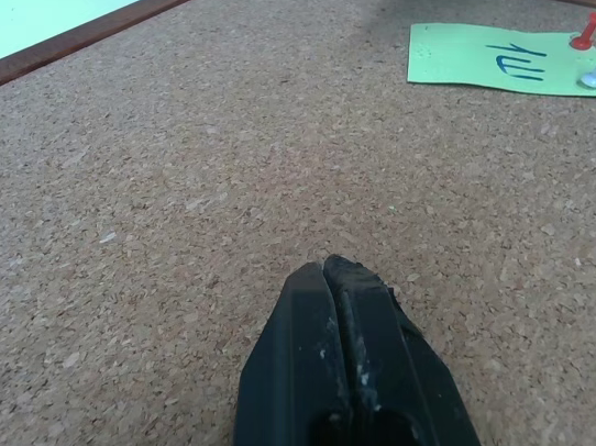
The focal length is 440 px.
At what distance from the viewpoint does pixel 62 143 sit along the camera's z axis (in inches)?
5.86

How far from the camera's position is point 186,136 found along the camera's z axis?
14.9 centimetres

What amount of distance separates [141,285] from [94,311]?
0.042 ft

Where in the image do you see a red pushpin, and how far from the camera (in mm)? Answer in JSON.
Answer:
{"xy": [588, 30], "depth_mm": 180}

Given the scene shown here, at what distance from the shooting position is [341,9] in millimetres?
215

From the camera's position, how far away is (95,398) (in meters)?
0.090

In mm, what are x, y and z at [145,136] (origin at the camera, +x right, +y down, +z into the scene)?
(-53, -30, 149)

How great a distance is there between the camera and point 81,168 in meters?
0.139

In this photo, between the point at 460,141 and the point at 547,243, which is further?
the point at 460,141

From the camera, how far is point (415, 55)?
7.17 inches

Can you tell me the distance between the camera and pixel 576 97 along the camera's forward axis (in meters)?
0.161

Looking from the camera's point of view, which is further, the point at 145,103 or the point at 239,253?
the point at 145,103

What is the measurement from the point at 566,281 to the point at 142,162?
0.128 m

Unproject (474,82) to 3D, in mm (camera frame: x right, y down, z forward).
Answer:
(68, -54, 167)

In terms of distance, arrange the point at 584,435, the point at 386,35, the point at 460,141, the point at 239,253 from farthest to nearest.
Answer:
the point at 386,35, the point at 460,141, the point at 239,253, the point at 584,435

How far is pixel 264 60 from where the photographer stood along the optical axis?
18.3 centimetres

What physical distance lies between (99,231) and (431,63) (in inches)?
5.59

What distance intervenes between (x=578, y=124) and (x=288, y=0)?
0.151m
